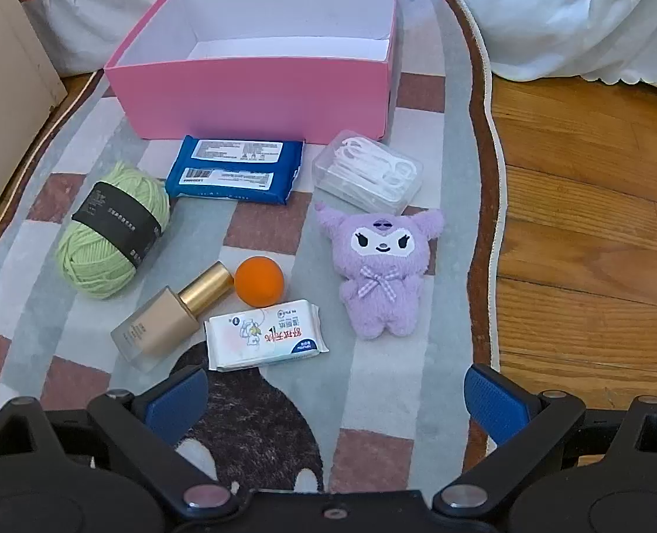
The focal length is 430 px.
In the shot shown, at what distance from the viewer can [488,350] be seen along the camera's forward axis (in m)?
0.325

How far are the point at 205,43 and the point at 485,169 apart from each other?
416mm

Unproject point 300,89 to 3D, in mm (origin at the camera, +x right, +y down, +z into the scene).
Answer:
(-26, -159, 368)

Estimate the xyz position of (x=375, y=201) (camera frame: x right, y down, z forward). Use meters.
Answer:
(0.041, -0.057, 0.375)

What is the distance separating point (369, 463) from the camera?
11.38 inches

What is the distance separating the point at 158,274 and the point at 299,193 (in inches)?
5.93

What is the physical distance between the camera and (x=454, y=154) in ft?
1.389

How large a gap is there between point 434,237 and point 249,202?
0.568ft

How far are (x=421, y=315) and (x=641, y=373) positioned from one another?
218 mm

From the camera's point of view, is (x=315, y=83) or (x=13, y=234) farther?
(x=13, y=234)

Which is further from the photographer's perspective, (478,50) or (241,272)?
(478,50)

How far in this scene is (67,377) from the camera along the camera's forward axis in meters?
0.326

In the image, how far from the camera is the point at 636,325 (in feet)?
1.086

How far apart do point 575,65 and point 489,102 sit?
0.147 m

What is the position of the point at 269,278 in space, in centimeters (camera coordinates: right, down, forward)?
(-4.5, 0.9, 32.5)

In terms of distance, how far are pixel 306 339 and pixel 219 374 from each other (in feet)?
0.251

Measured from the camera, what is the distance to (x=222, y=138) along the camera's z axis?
0.437m

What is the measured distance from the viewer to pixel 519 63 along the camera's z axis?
466mm

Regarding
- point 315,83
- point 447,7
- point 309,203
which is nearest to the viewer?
point 315,83

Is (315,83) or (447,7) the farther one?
(447,7)

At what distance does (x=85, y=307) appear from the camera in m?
0.358

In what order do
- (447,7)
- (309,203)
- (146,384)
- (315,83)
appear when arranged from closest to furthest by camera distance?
(146,384), (315,83), (309,203), (447,7)

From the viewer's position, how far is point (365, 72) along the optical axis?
0.343 metres
